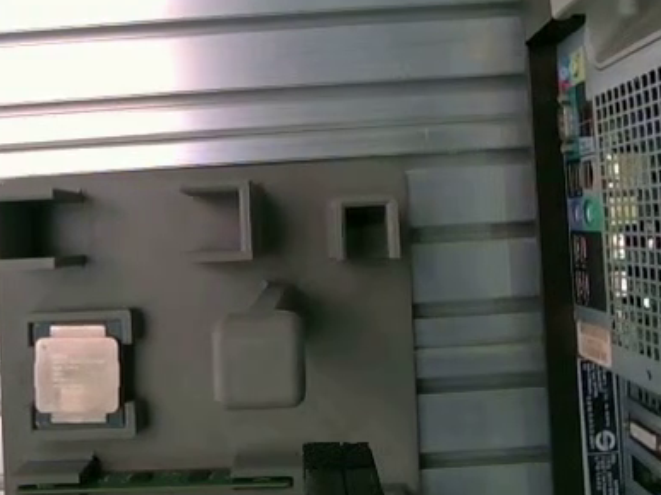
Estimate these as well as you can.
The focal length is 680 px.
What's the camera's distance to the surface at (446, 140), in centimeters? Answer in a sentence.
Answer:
I'd say 36.2 cm.
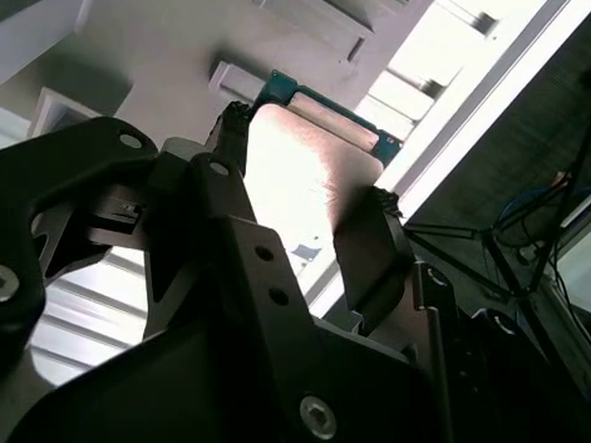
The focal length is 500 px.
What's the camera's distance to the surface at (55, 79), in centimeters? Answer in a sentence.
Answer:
I'd say 25.1 cm.
